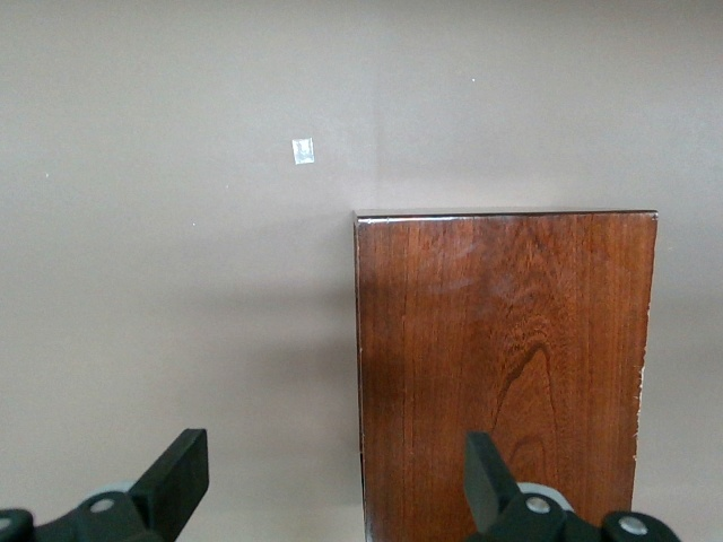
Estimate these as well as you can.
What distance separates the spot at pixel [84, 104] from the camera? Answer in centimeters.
52.1 cm
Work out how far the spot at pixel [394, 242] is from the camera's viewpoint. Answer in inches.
14.1 in
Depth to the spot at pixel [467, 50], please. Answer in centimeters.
53.3 cm
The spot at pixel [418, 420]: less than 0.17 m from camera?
No
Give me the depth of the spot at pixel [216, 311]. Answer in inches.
22.5 in
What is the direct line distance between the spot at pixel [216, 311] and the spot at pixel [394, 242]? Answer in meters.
0.314 m
